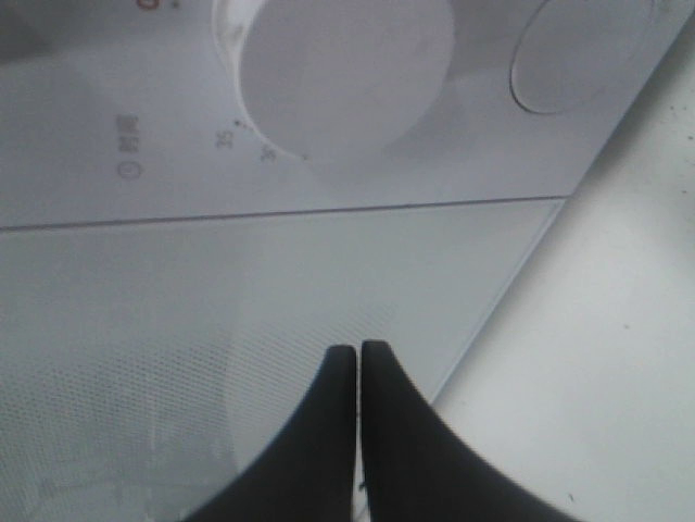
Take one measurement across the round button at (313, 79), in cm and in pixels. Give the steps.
Physical size ≈ 3.2 cm
Edges: (235, 79), (443, 79)
Size in the image = 443 − 235 = 208 px
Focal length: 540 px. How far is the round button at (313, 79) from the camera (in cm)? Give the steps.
Depth = focal length × physical size ÷ size in the image = 540 × 3.2 ÷ 208 = 8.3 cm
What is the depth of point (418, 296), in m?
0.163
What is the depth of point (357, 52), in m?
0.077
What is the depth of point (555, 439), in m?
0.196
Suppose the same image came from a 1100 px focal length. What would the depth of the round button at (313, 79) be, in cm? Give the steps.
Depth = focal length × physical size ÷ size in the image = 1100 × 3.2 ÷ 208 = 16.9 cm
